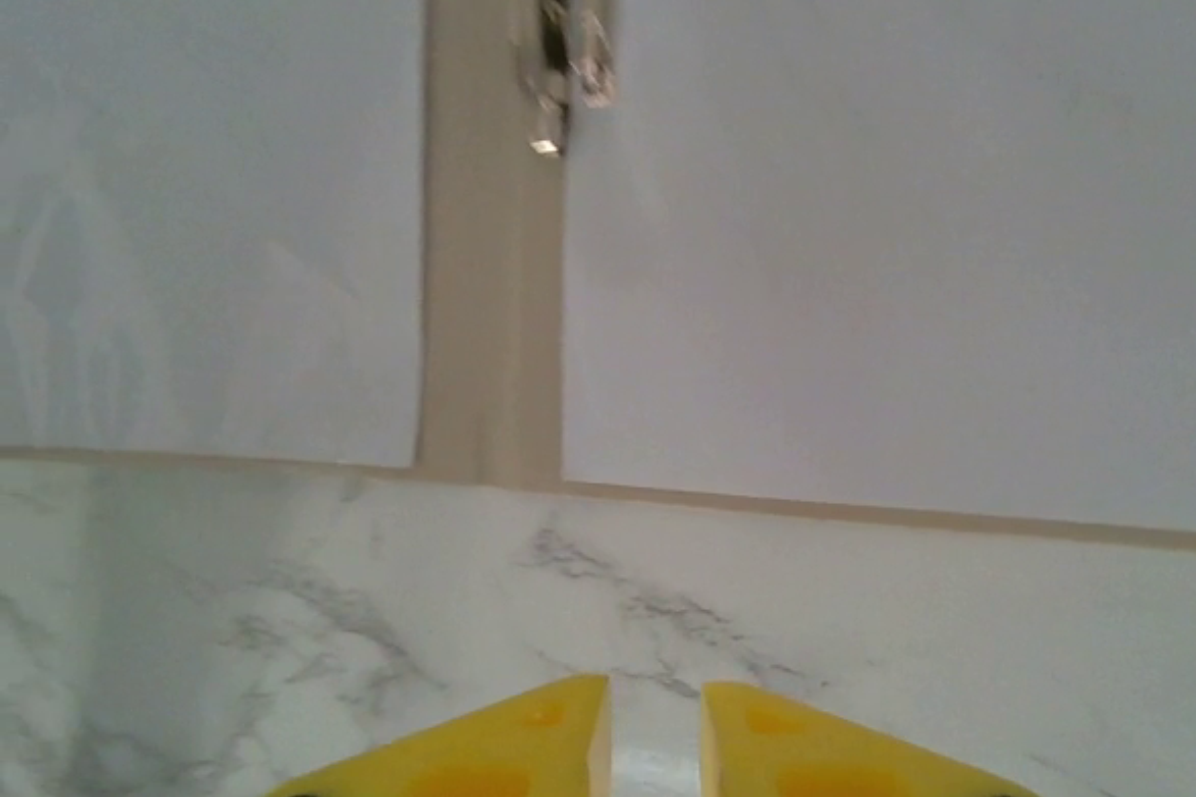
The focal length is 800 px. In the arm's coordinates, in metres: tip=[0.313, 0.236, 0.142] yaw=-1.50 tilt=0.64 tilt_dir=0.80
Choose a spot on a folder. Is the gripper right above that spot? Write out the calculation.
Folder: pixel (490, 321)
Going straight down, the gripper lands at: (879, 561)
Error right in the picture ≈ -0.121 m
Error up in the picture ≈ 0.069 m
Picture right, in the arm's axes = (cos(yaw), sin(yaw)) = (cos(-1.50), sin(-1.50)) = (0.071, -0.997)
Picture up, in the arm's axes = (-sin(yaw), cos(yaw)) = (0.997, 0.071)
Move = error right × picture right + error up × picture up = -0.121 × (0.071, -0.997) + 0.069 × (0.997, 0.071) = (0.060, 0.126) m
New position = tip + move = (0.313, 0.236) + (0.060, 0.126) = (0.373, 0.362) m
Distance to move = √(0.060² + 0.126²) = 0.140 m
Lined up (within 0.02 m)? 0.140 ≥ 0.02, so no
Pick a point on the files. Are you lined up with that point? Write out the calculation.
Files: pixel (917, 219)
Going straight down, the gripper lands at: (879, 561)
Error right in the picture ≈ 0.011 m
Error up in the picture ≈ 0.086 m
Picture right, in the arm's axes = (cos(yaw), sin(yaw)) = (cos(-1.50), sin(-1.50)) = (0.071, -0.997)
Picture up, in the arm's axes = (-sin(yaw), cos(yaw)) = (0.997, 0.071)
Move = error right × picture right + error up × picture up = 0.011 × (0.071, -0.997) + 0.086 × (0.997, 0.071) = (0.087, -0.005) m
New position = tip + move = (0.313, 0.236) + (0.087, -0.005) = (0.400, 0.231) m
Distance to move = √(0.087² + (-0.005)²) = 0.087 m
Lined up (within 0.02 m)? 0.087 ≥ 0.02, so no
